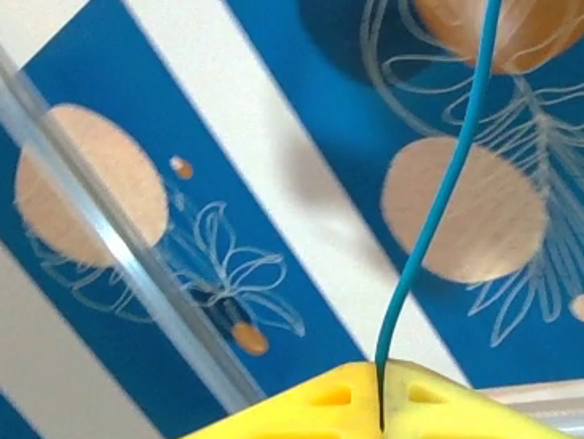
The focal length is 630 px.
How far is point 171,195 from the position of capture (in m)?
0.852

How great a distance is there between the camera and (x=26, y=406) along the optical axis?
32.61 inches

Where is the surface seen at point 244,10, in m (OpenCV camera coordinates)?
(-0.046, -0.208, 0.620)

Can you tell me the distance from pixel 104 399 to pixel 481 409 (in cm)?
88.4

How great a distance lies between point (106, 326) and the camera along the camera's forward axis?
3.003ft

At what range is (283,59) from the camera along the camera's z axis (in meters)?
0.628

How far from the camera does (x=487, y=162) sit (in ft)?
1.844

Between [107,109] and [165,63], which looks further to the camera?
[107,109]

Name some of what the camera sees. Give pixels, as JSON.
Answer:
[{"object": "blue cable", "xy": [474, 109]}]

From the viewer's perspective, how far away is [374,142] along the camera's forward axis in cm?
62.3

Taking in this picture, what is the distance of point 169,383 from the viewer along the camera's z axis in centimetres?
95.6

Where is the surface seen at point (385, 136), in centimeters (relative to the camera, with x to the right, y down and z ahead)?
(9.3, -8.2, 61.0)

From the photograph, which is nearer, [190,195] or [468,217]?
[468,217]

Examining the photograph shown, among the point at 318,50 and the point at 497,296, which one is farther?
the point at 497,296

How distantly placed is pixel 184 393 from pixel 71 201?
0.322 m

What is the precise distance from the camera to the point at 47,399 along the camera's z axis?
846mm

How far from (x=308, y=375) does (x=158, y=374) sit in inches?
8.52

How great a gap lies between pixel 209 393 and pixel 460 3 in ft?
2.346
